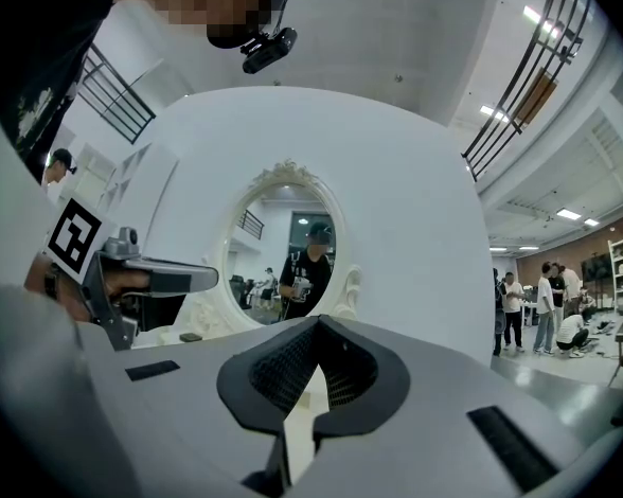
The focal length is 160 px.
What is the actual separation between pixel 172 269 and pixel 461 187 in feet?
3.066

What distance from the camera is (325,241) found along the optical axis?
1.851 feet

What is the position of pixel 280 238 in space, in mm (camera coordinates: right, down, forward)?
(-119, -38, 602)

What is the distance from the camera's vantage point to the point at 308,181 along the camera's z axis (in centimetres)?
57.5

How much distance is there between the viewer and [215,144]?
2.668ft

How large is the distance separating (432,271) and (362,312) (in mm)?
276

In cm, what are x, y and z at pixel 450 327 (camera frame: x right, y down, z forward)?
(46.5, 27.4, 40.7)

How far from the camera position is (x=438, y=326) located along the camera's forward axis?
0.416 metres

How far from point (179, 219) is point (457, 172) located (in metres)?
1.393

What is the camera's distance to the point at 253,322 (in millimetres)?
526

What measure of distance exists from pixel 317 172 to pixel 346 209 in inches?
8.23

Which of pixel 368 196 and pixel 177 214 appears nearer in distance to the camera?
pixel 368 196

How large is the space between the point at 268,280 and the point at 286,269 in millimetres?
78

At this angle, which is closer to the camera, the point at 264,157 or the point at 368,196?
the point at 368,196

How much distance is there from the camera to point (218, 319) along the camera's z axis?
1.699 feet

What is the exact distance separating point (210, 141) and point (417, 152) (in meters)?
1.238

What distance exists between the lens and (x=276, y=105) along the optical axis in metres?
0.833

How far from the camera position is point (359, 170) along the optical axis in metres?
0.586

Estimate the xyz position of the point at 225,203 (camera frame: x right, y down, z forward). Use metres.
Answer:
(-0.385, -0.196, 0.647)

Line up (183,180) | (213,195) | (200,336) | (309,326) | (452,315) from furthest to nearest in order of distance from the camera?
(183,180) → (213,195) → (200,336) → (452,315) → (309,326)

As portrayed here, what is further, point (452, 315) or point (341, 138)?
point (341, 138)

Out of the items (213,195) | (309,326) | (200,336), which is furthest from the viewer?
(213,195)

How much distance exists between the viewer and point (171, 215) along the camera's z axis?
72.1cm
